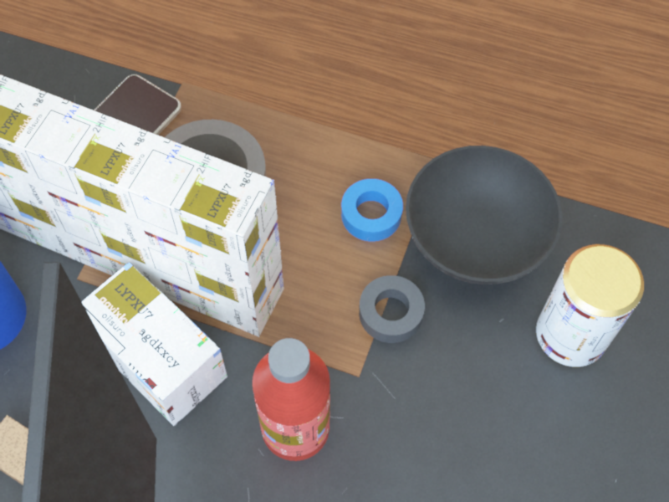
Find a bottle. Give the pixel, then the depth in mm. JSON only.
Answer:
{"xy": [293, 400], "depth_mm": 724}

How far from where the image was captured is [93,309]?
826 mm

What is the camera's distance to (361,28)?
6.655 feet

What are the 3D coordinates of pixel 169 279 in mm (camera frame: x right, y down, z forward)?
(-147, 26, 863)

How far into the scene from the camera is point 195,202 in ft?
2.393

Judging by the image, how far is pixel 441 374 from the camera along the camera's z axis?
88.0cm

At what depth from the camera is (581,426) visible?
859 millimetres

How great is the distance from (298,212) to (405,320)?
15.9cm

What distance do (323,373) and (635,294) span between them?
262mm

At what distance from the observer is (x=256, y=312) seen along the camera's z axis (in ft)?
2.775

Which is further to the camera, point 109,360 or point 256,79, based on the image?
point 256,79

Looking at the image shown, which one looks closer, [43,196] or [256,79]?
[43,196]

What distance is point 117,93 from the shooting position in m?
1.007

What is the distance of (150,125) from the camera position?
3.246 ft

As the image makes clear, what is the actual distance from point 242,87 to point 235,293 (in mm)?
1196

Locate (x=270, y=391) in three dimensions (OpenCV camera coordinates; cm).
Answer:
(-4.8, 10.6, 72.6)

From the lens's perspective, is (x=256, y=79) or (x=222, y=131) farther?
(x=256, y=79)

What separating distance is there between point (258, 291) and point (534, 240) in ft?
0.907
